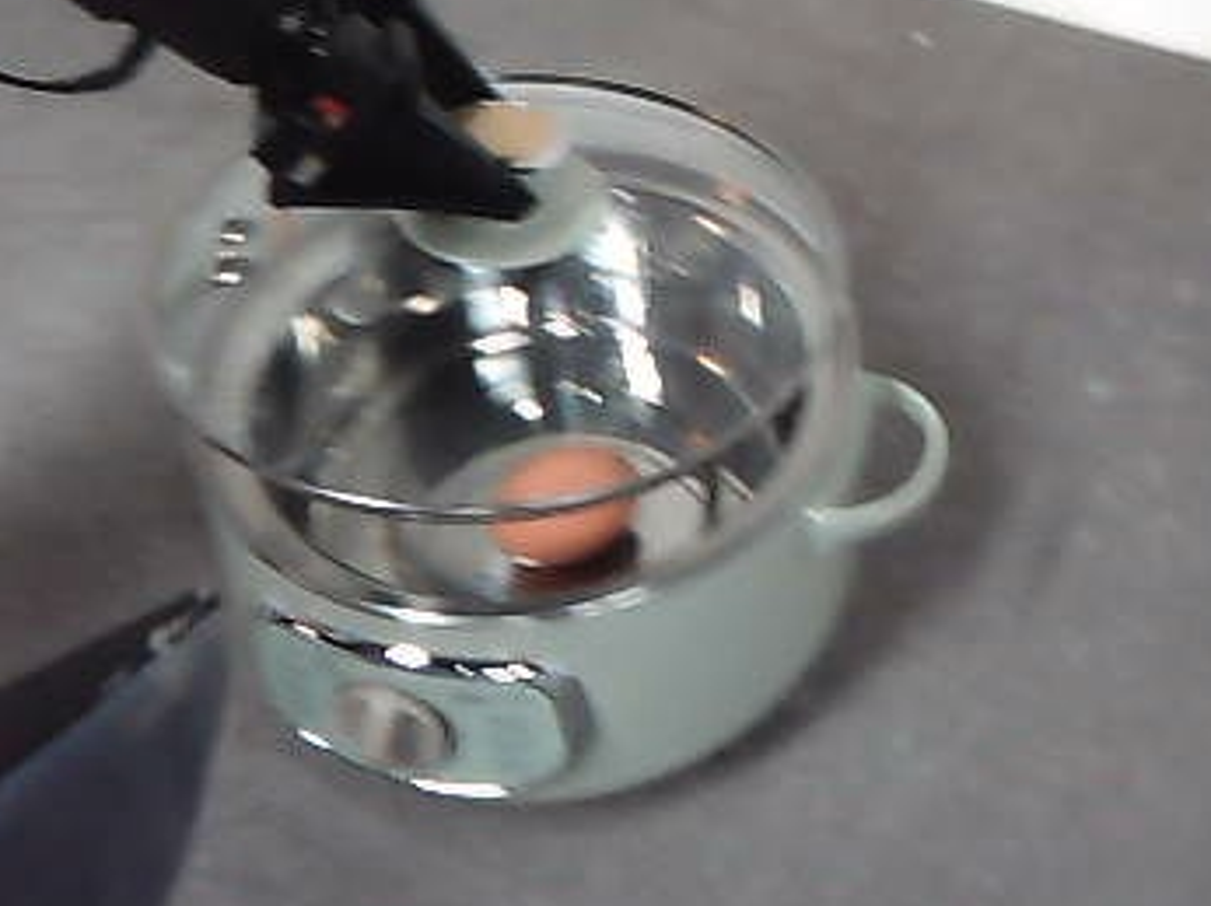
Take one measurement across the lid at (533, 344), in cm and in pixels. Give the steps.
True size ≈ 23.8 cm
Opposite edges: (211, 445), (839, 249)
Size in the image = √((839 − 211)² + (445 − 249)²) = 658 px
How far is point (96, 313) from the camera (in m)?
0.769
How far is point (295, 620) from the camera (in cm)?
51.7
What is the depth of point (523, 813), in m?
0.591
